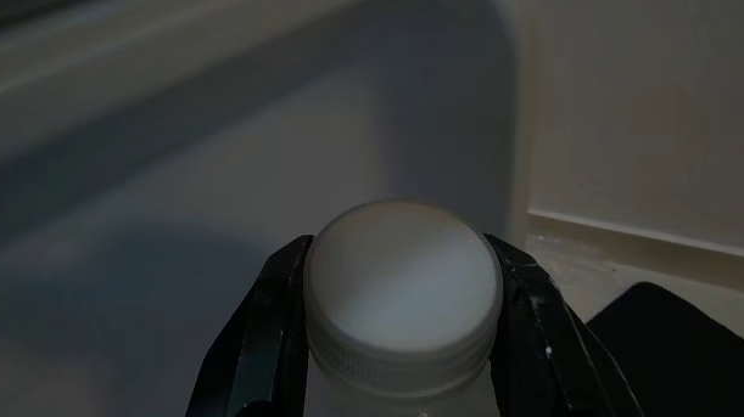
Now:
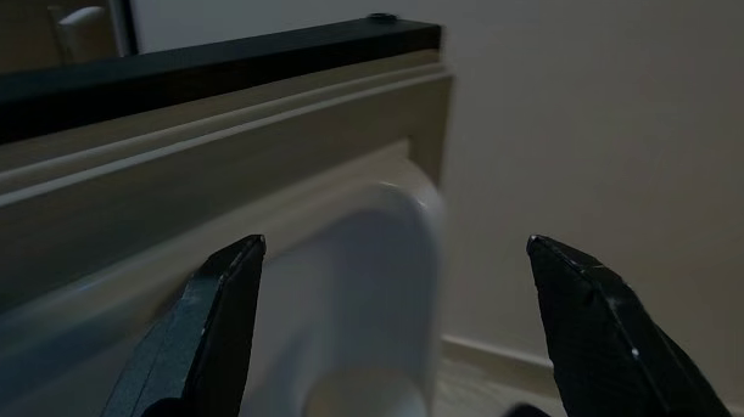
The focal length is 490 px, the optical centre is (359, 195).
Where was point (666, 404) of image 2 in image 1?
on the gripper
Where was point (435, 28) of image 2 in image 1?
out of view
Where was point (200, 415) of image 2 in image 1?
on the gripper
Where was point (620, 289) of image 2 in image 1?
on the gripper
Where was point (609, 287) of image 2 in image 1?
on the gripper
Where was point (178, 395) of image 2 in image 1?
on the gripper
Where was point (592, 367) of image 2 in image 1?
on the gripper
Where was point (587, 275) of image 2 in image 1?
on the gripper
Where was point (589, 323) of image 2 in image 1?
on the gripper
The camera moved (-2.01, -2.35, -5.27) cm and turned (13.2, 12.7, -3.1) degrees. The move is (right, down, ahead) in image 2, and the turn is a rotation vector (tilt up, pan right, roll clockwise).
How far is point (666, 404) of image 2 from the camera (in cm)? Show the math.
Same point in image 1: it moves with the camera, so can't triangulate
Depth ≈ 6.5 cm
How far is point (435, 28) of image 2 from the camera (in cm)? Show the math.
Same point in image 1: out of view, so can't triangulate
Depth ≈ 24.0 cm
